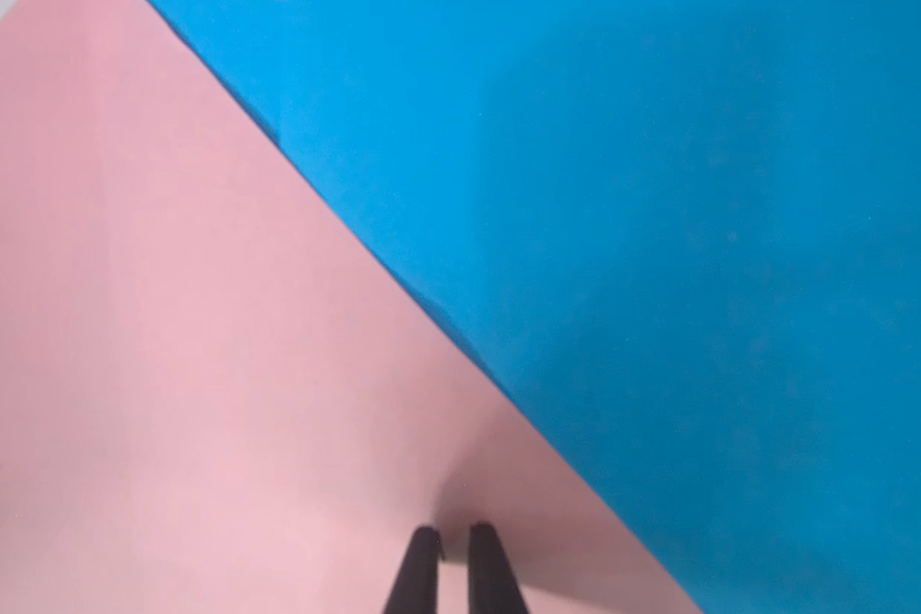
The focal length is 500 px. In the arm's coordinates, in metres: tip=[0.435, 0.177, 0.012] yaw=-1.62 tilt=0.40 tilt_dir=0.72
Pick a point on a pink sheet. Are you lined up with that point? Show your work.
Pink sheet: pixel (114, 449)
Going straight down, the gripper lands at: (474, 496)
Error right in the image ≈ -0.088 m
Error up in the image ≈ 0.002 m
Image right, in the arm's axes = (cos(yaw), sin(yaw)) = (cos(-1.62), sin(-1.62)) = (-0.049, -0.999)
Image up, in the arm's axes = (-sin(yaw), cos(yaw)) = (0.999, -0.049)
Move = error right * image right + error up * image up = -0.088 * (-0.049, -0.999) + 0.002 * (0.999, -0.049) = (0.006, 0.088) m
Goal = tip + move = (0.435, 0.177) + (0.006, 0.088) = (0.441, 0.265) m
Distance to move = sqrt(0.006^2 + 0.088^2) = 0.088 m
Lined up (within 0.02 m)? 0.088 >= 0.02, so no
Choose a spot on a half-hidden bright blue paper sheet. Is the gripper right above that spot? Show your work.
Half-hidden bright blue paper sheet: pixel (725, 86)
Going straight down, the gripper lands at: (474, 496)
Error right in the image ≈ 0.041 m
Error up in the image ≈ 0.078 m
Image right, in the arm's axes = (cos(yaw), sin(yaw)) = (cos(-1.62), sin(-1.62)) = (-0.049, -0.999)
Image up, in the arm's axes = (-sin(yaw), cos(yaw)) = (0.999, -0.049)
Move = error right * image right + error up * image up = 0.041 * (-0.049, -0.999) + 0.078 * (0.999, -0.049) = (0.076, -0.045) m
Goal = tip + move = (0.435, 0.177) + (0.076, -0.045) = (0.511, 0.132) m
Distance to move = sqrt(0.076^2 + (-0.045)^2) = 0.088 m
Lined up (within 0.02 m)? 0.088 >= 0.02, so no
